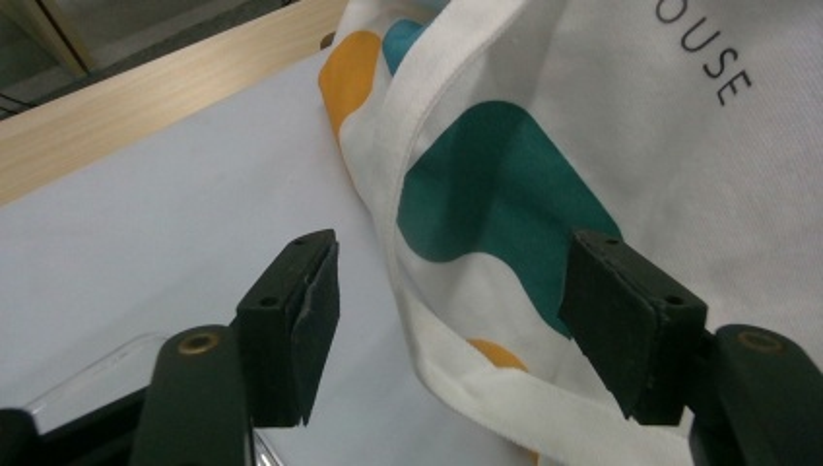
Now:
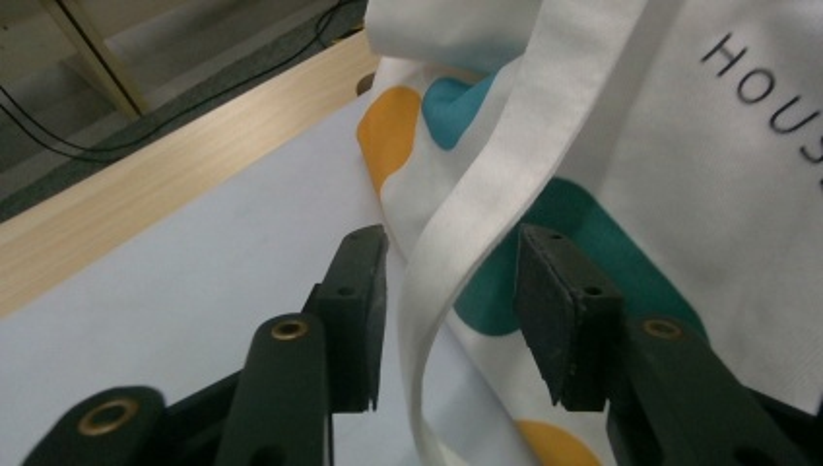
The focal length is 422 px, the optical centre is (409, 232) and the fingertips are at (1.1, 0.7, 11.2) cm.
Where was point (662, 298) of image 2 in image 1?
[590, 214]
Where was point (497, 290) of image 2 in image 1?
[444, 216]
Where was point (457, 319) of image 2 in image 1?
[404, 245]
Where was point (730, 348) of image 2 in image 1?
[643, 245]
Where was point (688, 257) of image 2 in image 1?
[611, 171]
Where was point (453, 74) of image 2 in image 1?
[411, 16]
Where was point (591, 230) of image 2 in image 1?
[529, 150]
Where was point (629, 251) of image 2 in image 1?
[563, 170]
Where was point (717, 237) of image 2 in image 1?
[636, 151]
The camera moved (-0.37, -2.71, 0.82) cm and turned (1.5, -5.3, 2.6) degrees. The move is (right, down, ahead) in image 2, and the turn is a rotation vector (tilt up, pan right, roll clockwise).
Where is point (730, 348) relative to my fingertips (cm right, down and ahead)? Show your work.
Match in image 1: (643, 245)
Lens distortion: small
Corrected for the turn = (643, 245) rotated by (-1.5, 5.3, -2.6) degrees = (698, 245)
Disparity in y = 245 - 348 = -103 px
Pixels from centre = 245 - 232 = 13 px
Depth = (focal length * move down - pixels from centre * move ahead) / disparity = (422 * (-2.71) - 13 * 0.82) / (-103) = (-1143.62 - 10.66) / (-103) = -1154.28 / (-103) = 11.2 cm
Right of the camera = (x - centre x) * depth / focal length = (730 - 409) * 11.2 / 422 = 8.5 cm
Down from the camera = (y - centre y) * depth / focal length = (348 - 232) * 11.2 / 422 = 3.1 cm
Offset = (right, down, depth) - fingertips = (8.5, 3.1, 11.2) - (1.1, 0.7, 11.2) = (7.4, 2.4, 0.0) cm
Between the fingers? no
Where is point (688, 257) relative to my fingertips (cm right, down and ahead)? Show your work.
Match in image 1: (611, 171)
Lens distortion: small
Corrected for the turn = (611, 171) rotated by (-1.5, 5.3, -2.6) degrees = (657, 169)
Disparity in y = 169 - 257 = -88 px
Pixels from centre = 169 - 232 = -63 px
Depth = (focal length * move down - pixels from centre * move ahead) / disparity = (422 * (-2.71) - (-63) * 0.82) / (-88) = (-1143.62 - (-51.66)) / (-88) = -1091.96 / (-88) = 12.4 cm
Right of the camera = (x - centre x) * depth / focal length = (688 - 409) * 12.4 / 422 = 8.2 cm
Down from the camera = (y - centre y) * depth / focal length = (257 - 232) * 12.4 / 422 = 0.7 cm
Offset = (right, down, depth) - fingertips = (8.2, 0.7, 12.4) - (1.1, 0.7, 11.2) = (7.1, 0.0, 1.2) cm
Between the fingers? no
